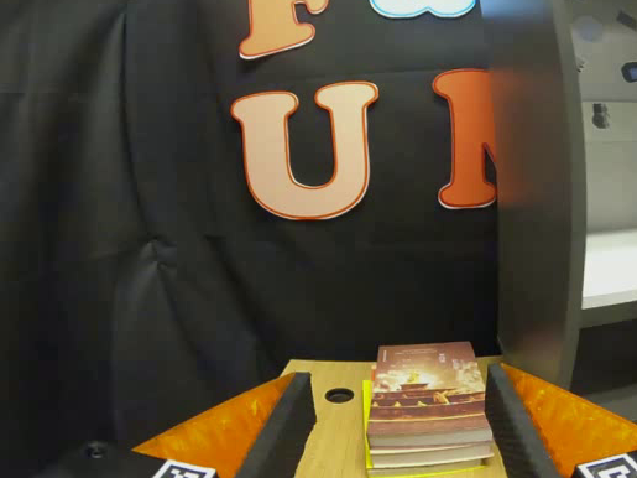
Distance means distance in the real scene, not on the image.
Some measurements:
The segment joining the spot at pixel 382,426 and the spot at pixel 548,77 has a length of 523mm.
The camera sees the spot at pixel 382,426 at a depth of 484mm.
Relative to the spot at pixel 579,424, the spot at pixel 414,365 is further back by 550mm.
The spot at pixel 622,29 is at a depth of 458mm.
